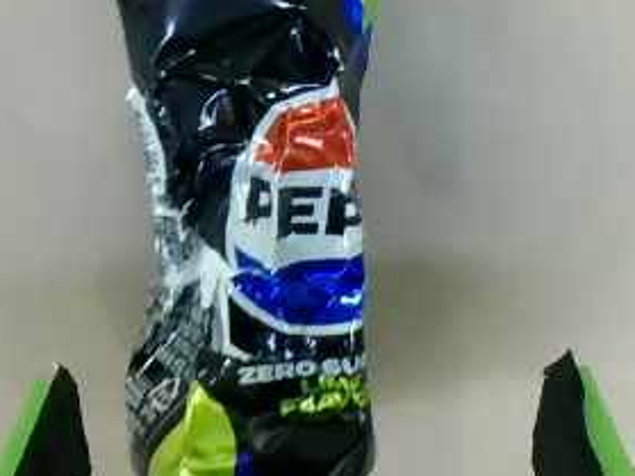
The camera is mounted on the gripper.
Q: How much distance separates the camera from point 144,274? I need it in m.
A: 0.182 m
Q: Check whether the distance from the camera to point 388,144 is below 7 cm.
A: No
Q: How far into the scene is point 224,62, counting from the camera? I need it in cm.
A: 12.7 cm
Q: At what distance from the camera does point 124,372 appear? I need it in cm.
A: 18.8 cm
